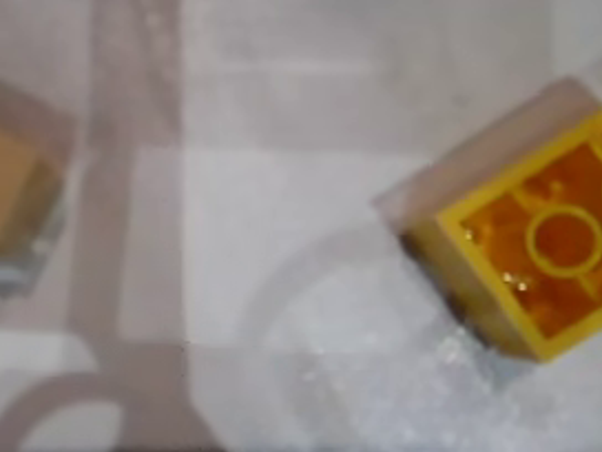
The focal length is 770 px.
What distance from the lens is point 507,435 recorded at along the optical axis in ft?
0.26

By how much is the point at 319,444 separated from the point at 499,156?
3.3 cm

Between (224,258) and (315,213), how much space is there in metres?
0.01

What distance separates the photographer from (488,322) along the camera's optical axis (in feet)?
0.25

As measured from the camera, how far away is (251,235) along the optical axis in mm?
78

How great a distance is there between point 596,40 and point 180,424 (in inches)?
2.17

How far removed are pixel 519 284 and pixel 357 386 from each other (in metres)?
0.02

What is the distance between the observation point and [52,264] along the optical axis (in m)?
0.07

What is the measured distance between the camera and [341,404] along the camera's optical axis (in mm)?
78

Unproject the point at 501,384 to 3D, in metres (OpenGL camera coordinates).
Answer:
(0.019, -0.015, -0.080)

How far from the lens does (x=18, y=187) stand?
60mm

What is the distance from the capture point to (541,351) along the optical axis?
7.0cm

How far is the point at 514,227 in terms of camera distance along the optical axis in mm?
74

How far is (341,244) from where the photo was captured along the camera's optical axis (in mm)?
79

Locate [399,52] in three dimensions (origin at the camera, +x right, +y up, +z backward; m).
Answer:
(0.010, 0.017, -0.080)

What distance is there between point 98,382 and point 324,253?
1.03 inches

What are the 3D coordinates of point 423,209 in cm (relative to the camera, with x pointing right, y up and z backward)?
(1.2, 0.2, -7.9)
